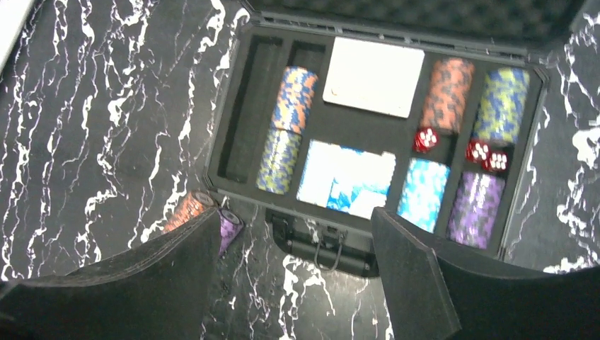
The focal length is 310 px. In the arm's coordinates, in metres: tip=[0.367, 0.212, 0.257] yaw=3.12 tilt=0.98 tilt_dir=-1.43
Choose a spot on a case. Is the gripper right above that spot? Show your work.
Case: pixel (501, 33)
Going straight down, the gripper lands at: (337, 205)
Error right in the picture ~ 0.168 m
Error up in the picture ~ 0.171 m
Picture right, in the arm's axes = (cos(yaw), sin(yaw)) = (cos(3.12), sin(3.12)) = (-1.000, 0.022)
Picture up, in the arm's axes = (-sin(yaw), cos(yaw)) = (-0.022, -1.000)
Move = error right * picture right + error up * picture up = 0.168 * (-1.000, 0.022) + 0.171 * (-0.022, -1.000) = (-0.172, -0.167) m
Target = tip + move = (0.367, 0.212) + (-0.172, -0.167) = (0.195, 0.045) m
Length of the move = sqrt((-0.172)**2 + (-0.167)**2) = 0.240 m
Lined up (within 0.02 m)? 0.240 >= 0.02, so no
